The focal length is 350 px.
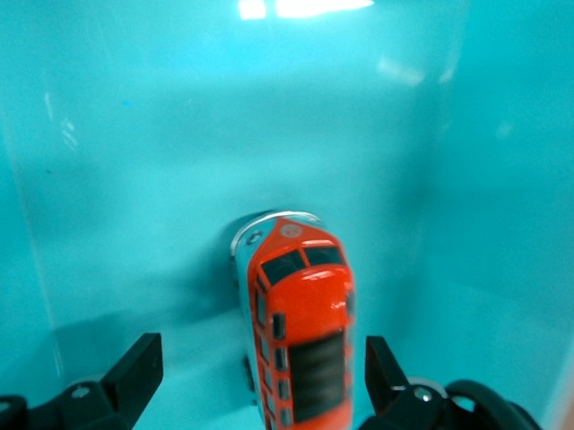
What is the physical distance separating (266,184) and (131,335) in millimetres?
99

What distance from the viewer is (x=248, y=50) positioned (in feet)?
0.467

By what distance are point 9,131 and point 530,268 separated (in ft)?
0.772

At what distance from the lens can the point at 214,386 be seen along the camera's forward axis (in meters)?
0.196

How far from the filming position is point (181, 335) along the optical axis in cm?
17.7

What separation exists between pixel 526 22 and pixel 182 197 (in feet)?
0.565

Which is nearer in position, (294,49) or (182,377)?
(294,49)

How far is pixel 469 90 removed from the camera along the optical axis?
181mm

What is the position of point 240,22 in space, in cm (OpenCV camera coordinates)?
(-1.9, -7.8, 13.8)

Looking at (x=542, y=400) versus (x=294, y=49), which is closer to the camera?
(x=294, y=49)

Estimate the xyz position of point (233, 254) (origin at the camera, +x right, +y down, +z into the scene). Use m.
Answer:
(-0.027, 0.019, 0.169)

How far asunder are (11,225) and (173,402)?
12.3cm

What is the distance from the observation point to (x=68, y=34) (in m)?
0.121

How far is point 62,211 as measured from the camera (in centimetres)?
13.9

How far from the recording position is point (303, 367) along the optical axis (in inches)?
5.55

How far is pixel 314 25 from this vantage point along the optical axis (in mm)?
149

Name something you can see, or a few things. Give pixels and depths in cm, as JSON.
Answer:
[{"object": "orange bus", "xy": [300, 332], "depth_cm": 13.6}, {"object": "blue box", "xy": [134, 178], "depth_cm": 14.3}]

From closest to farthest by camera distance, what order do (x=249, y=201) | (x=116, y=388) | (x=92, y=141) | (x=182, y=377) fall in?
(x=116, y=388)
(x=92, y=141)
(x=249, y=201)
(x=182, y=377)
